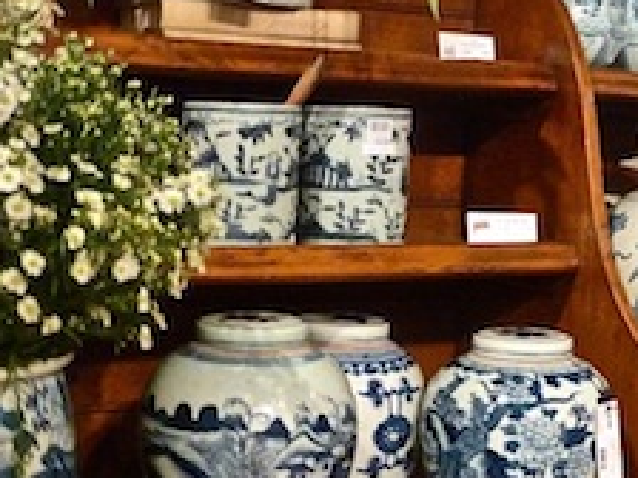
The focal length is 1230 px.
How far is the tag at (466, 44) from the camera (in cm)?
167.8
